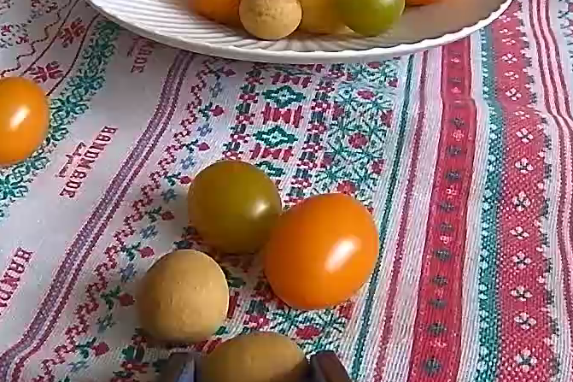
If the glossy orange tomato @ 324,243 rolls and bumps the greenish-orange tomato @ 235,200, does the greenish-orange tomato @ 235,200 get pushed left or right as the camera sees it?
=> Left
Someone behind the camera is looking at the glossy orange tomato @ 324,243. Which way should they turn their head to see the greenish-orange tomato @ 235,200, right or left?
=> Left
